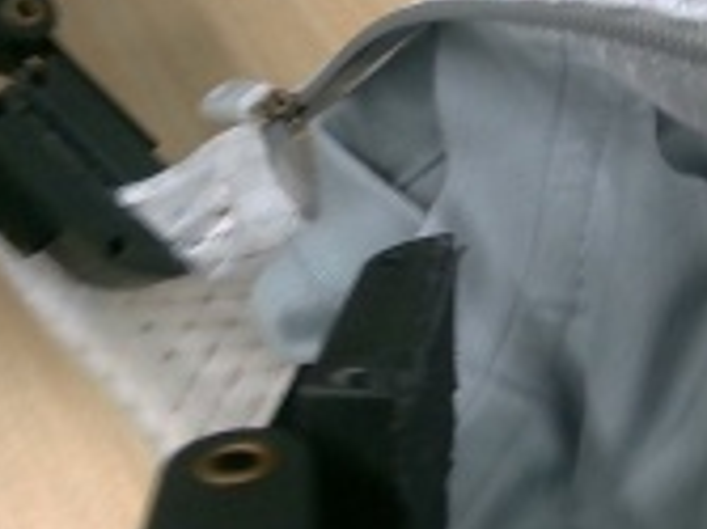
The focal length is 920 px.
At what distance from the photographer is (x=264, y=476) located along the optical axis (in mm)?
68

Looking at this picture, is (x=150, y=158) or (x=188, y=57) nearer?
(x=150, y=158)

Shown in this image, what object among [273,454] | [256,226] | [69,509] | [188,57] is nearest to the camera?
[273,454]

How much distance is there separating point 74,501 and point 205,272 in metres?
0.051

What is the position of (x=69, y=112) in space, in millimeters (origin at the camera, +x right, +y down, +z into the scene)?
(-44, -25, 157)

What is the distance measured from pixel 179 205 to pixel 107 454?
2.16 inches

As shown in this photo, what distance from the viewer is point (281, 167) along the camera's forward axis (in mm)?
162

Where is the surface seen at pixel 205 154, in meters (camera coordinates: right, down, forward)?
(-0.024, -0.018, 0.160)

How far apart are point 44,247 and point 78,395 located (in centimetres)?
4.2

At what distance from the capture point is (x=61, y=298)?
0.168 meters

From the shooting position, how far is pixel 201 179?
159 mm

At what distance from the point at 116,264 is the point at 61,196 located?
13 millimetres

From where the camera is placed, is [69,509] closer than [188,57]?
Yes

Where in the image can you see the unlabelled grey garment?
(582, 433)

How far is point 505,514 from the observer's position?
0.523ft

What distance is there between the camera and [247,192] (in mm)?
160

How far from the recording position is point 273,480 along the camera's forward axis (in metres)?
0.067

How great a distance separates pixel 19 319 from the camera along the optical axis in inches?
8.06
